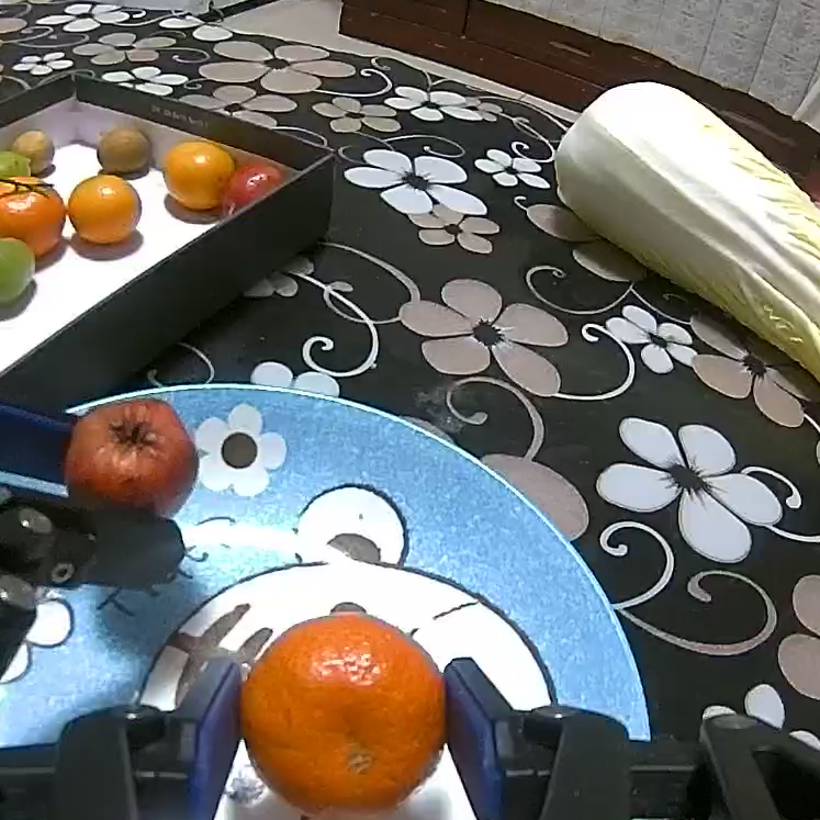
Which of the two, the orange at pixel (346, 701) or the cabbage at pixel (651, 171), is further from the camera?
the cabbage
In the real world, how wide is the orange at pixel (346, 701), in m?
0.036m
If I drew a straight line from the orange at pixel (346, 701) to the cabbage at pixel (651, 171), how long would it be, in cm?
30.8cm
